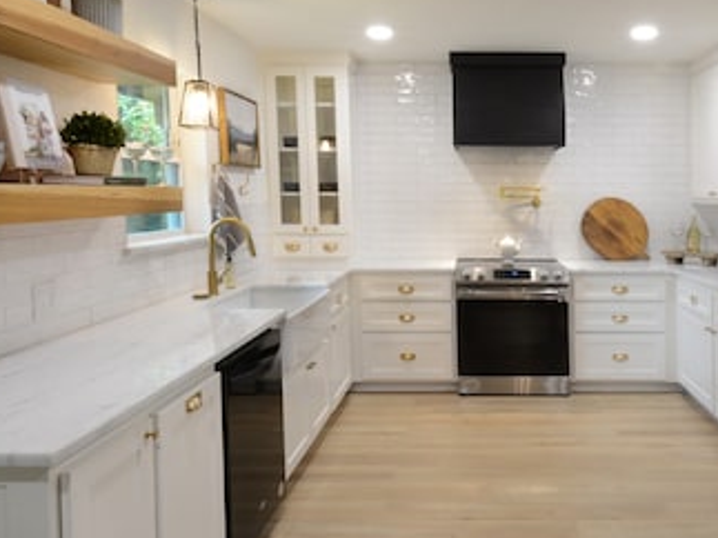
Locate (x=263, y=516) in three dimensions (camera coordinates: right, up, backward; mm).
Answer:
(-349, -950, -2765)

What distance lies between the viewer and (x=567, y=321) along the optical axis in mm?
4592

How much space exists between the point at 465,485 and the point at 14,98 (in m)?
2.37

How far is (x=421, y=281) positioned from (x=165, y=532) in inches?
121

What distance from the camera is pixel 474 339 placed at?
15.4 ft

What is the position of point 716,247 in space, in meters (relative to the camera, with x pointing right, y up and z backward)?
(2.66, 0.16, -4.85)

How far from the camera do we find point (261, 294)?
3.90 meters

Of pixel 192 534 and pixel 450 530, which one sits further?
pixel 450 530

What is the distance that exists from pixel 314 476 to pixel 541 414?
157 centimetres

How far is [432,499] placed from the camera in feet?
10.3

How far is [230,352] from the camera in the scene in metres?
2.38

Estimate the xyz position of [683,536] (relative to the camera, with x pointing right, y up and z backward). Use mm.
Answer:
(1289, -1067, -2608)

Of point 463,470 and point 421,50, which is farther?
point 421,50

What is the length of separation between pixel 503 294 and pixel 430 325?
1.87 ft

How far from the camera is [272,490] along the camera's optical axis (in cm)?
288

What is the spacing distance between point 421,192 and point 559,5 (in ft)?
6.49

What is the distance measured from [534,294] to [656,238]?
1259 mm

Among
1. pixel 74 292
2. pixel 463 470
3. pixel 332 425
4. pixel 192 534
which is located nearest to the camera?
pixel 192 534

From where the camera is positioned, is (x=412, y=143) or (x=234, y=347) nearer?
(x=234, y=347)

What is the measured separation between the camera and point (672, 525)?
271 centimetres

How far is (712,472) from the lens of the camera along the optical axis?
10.5 ft

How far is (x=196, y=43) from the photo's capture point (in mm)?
3746

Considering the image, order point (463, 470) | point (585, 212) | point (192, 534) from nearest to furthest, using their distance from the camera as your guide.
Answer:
point (192, 534) → point (463, 470) → point (585, 212)
